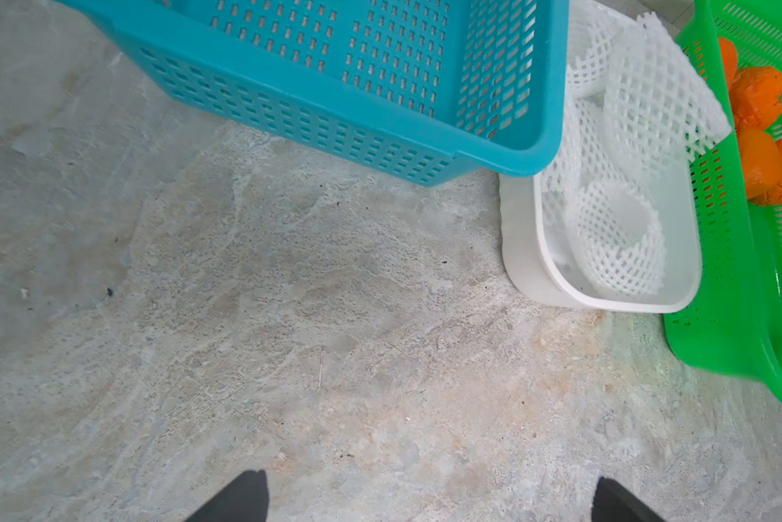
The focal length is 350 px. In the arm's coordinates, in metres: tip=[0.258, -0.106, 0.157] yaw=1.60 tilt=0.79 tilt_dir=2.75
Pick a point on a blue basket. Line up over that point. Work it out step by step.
Blue basket: pixel (387, 57)
Where the gripper would land: (349, 420)
Gap right in the image ≈ 0.016 m
Gap up in the image ≈ 0.257 m
Image right, in the arm's axes = (cos(yaw), sin(yaw)) = (cos(1.60), sin(1.60)) = (-0.029, 1.000)
Image up, in the arm's axes = (-sin(yaw), cos(yaw)) = (-1.000, -0.029)
Move = gap right * image right + gap up * image up = 0.016 * (-0.029, 1.000) + 0.257 * (-1.000, -0.029) = (-0.257, 0.009) m
Target = tip + move = (0.258, -0.106) + (-0.257, 0.009) = (0.001, -0.097) m
Distance to move = sqrt((-0.257)^2 + 0.009^2) = 0.257 m
Lined up before the move (within 0.02 m)? 0.257 >= 0.02, so no
